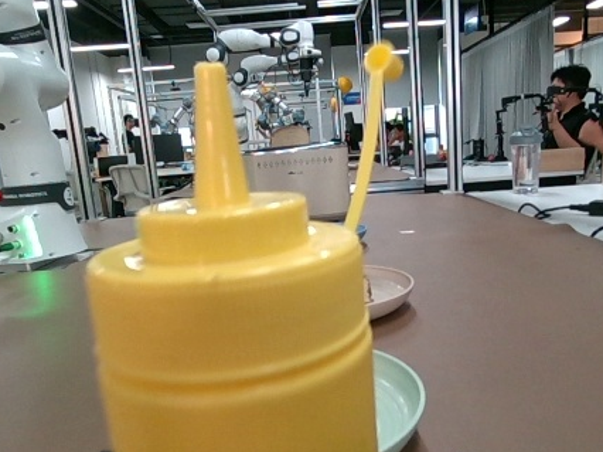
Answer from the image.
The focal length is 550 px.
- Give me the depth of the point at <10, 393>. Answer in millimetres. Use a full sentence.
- The camera sees the point at <10, 393> at a depth of 462 millimetres.
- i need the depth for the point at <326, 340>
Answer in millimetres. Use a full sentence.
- The camera sees the point at <326, 340> at a depth of 104 millimetres.
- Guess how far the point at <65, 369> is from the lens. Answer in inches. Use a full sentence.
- The distance from the camera to the point at <65, 369> is 19.9 inches.
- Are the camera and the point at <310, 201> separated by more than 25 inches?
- Yes.
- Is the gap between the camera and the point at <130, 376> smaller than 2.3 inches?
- No.
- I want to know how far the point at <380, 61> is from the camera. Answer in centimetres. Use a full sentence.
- The camera sees the point at <380, 61> at a depth of 19.2 centimetres.
